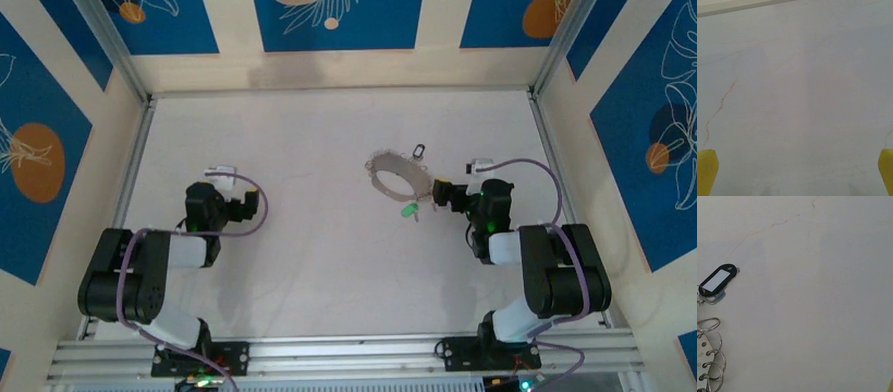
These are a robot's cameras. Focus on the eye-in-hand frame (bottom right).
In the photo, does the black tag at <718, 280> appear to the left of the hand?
Yes.

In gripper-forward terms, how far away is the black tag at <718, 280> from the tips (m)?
Depth-wise, along the approach, the black tag at <718, 280> lies in front of the fingers by 0.154 m.

